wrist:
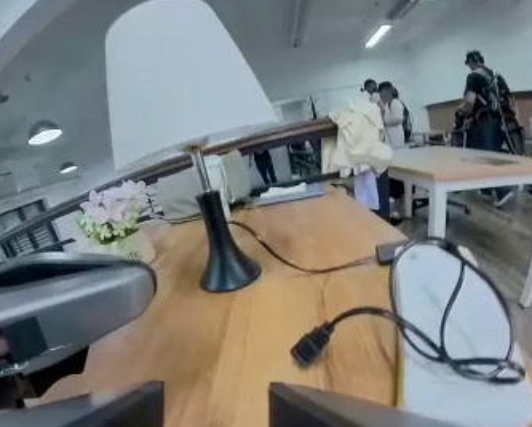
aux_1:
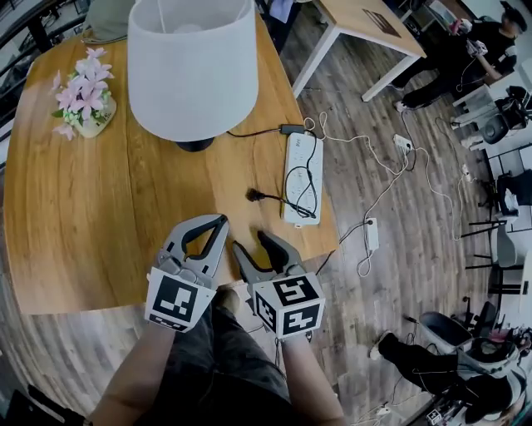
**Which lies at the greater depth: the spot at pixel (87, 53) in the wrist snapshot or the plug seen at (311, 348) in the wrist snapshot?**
spot at pixel (87, 53) in the wrist snapshot

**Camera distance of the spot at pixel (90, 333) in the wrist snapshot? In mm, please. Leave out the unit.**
80

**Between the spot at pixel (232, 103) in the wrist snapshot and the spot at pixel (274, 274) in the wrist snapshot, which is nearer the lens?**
spot at pixel (232, 103) in the wrist snapshot

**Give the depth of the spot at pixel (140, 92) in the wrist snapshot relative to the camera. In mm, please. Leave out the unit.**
209

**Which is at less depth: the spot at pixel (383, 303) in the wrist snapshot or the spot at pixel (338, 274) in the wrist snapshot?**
spot at pixel (383, 303) in the wrist snapshot

